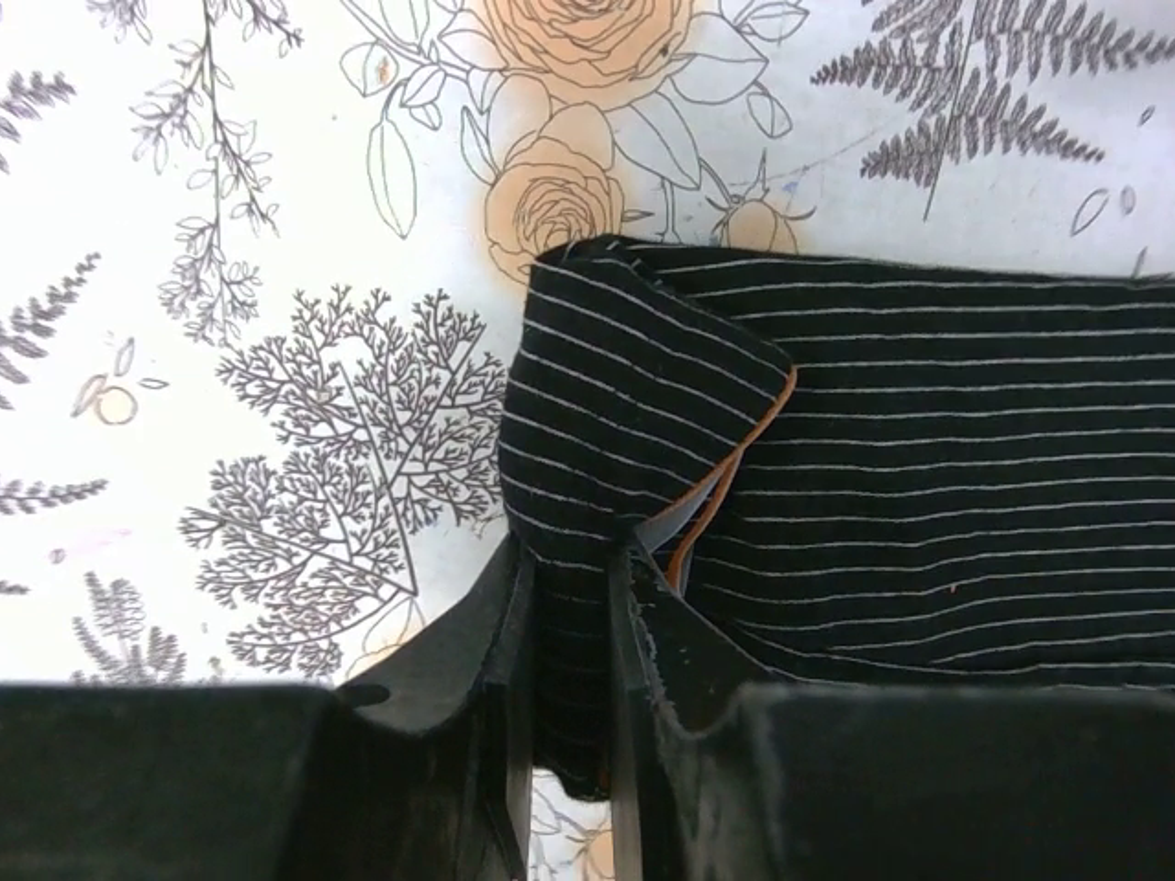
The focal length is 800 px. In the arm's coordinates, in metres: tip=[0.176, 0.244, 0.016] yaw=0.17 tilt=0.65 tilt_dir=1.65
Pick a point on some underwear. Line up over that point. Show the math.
Underwear: at (977, 478)
Where the gripper would land: (572, 547)
Error right in the picture ~ 0.087 m
Error up in the picture ~ 0.007 m
Picture right, in the arm's axes = (cos(yaw), sin(yaw)) = (cos(0.17), sin(0.17)) = (0.986, 0.169)
Picture up, in the arm's axes = (-sin(yaw), cos(yaw)) = (-0.169, 0.986)
Move = error right * picture right + error up * picture up = 0.087 * (0.986, 0.169) + 0.007 * (-0.169, 0.986) = (0.085, 0.022) m
Goal = tip + move = (0.176, 0.244) + (0.085, 0.022) = (0.261, 0.266) m
Length of the move = sqrt(0.085**2 + 0.022**2) = 0.088 m
Already lined up (within 0.02 m)? 0.088 >= 0.02, so no
